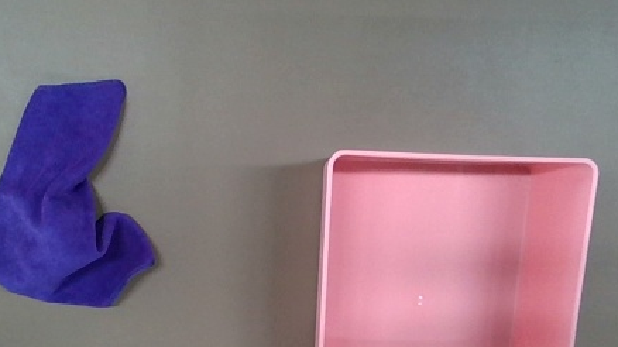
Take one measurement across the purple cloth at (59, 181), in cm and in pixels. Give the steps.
Physical size ≈ 22.4 cm
Endpoints: (51, 86), (69, 301)
Apparent size = √((69 - 51)² + (301 - 86)²) = 216 px
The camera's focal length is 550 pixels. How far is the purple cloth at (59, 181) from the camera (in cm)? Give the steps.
Depth = focal length × physical size / apparent size = 550 × 22.4 / 216 = 57.0 cm
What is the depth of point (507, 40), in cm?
55.2
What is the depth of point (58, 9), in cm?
53.6
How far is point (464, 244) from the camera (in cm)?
58.6
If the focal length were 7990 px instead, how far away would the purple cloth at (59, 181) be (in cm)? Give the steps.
Depth = focal length × physical size / apparent size = 7990 × 22.4 / 216 = 828.6 cm
